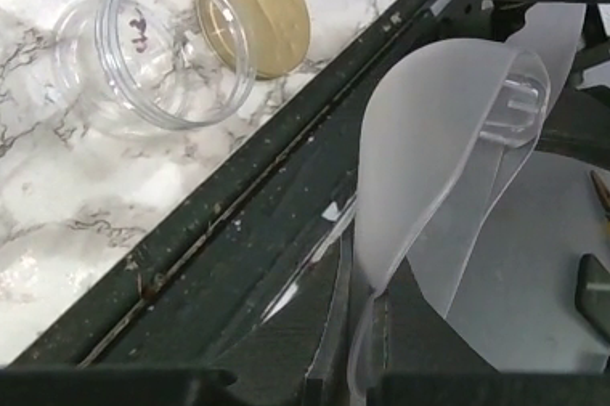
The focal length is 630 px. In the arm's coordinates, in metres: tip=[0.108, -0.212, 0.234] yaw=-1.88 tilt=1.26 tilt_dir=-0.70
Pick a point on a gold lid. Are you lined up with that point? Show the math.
Gold lid: at (272, 5)
Where the gripper would land if lowered straight down: (8, 279)
Offset right in the picture: about 0.134 m
Offset up in the picture: about 0.185 m
Picture right, in the arm's axes = (cos(yaw), sin(yaw)) = (cos(-1.88), sin(-1.88)) = (-0.304, -0.953)
Picture up, in the arm's axes = (-sin(yaw), cos(yaw)) = (0.953, -0.304)
Move = offset right * picture right + offset up * picture up = 0.134 * (-0.304, -0.953) + 0.185 * (0.953, -0.304) = (0.136, -0.184) m
New position = tip + move = (0.108, -0.212) + (0.136, -0.184) = (0.244, -0.396) m
Length of the move = sqrt(0.136^2 + (-0.184)^2) = 0.229 m
Lined up (within 0.02 m)? 0.229 >= 0.02, so no
